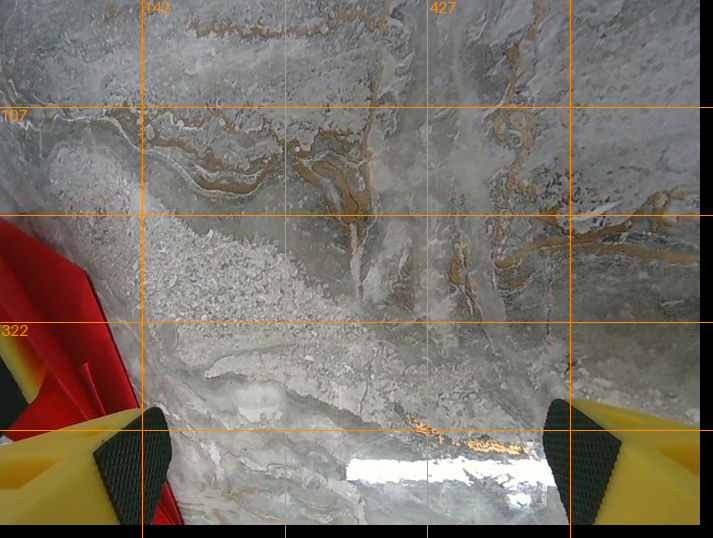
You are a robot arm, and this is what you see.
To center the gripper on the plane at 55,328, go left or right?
left
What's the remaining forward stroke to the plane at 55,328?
9.9 cm
